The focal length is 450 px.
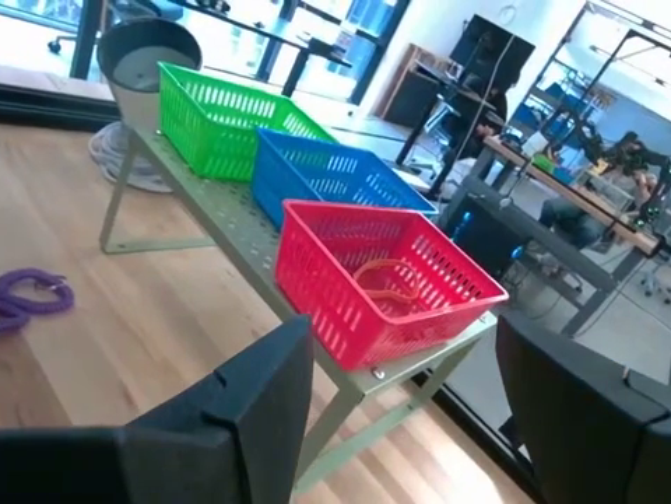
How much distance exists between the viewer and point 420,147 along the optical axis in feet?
12.724

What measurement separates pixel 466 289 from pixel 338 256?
0.342ft

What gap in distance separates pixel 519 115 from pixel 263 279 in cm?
357.5

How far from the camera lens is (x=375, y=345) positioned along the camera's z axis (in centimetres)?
25.6

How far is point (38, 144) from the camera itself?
581 millimetres

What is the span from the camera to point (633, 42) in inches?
129.76

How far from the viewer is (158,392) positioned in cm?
37.4

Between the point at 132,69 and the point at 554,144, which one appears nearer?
the point at 132,69

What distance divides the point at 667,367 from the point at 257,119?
3.790m

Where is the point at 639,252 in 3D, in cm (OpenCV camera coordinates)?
(186.8, 0.5, 261.1)

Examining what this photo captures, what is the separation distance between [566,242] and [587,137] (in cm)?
70.0

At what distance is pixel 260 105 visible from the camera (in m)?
0.496

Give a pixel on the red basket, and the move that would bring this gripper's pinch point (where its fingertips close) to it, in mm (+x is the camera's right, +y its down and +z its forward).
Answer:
(387, 286), offset (26, 11, 275)

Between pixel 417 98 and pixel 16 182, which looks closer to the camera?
pixel 16 182

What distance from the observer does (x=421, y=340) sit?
0.987ft

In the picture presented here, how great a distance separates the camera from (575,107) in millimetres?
3077

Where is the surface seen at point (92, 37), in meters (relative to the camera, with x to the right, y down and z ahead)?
(-1.199, -1.066, 2.323)

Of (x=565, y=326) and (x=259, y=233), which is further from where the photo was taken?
(x=565, y=326)
